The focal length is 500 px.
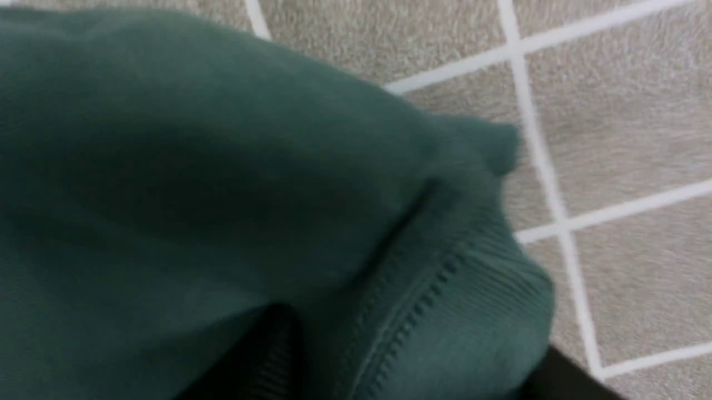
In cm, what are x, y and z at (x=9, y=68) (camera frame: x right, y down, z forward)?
(-7.4, -2.9, 10.4)

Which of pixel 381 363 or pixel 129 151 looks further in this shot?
pixel 129 151

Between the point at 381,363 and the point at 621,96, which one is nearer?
the point at 381,363

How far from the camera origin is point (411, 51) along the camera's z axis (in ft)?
0.366

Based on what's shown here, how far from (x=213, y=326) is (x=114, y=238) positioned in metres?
0.029

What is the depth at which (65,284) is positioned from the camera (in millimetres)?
116

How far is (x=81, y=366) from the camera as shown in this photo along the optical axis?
117 millimetres

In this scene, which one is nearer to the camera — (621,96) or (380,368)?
(380,368)

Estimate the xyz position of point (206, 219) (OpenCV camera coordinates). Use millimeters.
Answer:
(-34, 2, 107)

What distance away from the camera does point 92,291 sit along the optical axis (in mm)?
116

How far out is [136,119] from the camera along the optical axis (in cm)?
9.9

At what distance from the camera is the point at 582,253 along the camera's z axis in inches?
4.81

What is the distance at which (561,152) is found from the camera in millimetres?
117

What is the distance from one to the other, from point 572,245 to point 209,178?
0.085m

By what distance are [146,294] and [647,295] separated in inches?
4.64

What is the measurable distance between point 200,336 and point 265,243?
27 millimetres

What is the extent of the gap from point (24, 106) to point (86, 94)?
1.3cm

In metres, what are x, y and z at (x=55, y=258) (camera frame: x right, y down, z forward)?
(-0.071, 0.011, 0.115)

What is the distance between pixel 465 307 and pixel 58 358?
0.319ft

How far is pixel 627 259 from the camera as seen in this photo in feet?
0.401

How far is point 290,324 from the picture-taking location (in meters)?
0.107
